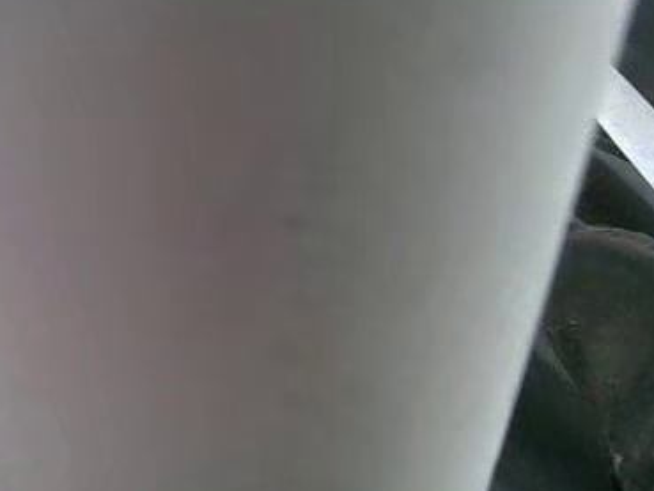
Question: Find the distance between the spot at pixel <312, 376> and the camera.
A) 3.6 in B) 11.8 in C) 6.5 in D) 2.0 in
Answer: D) 2.0 in

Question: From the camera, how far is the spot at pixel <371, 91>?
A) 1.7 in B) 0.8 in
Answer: A) 1.7 in

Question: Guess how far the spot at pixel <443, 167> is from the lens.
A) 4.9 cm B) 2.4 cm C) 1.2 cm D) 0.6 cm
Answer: A) 4.9 cm

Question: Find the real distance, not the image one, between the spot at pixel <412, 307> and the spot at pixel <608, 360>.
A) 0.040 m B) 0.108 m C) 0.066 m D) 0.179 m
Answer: A) 0.040 m

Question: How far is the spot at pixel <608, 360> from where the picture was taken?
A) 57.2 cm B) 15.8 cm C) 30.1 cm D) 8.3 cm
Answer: D) 8.3 cm

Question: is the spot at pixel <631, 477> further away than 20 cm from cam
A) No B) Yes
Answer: A) No

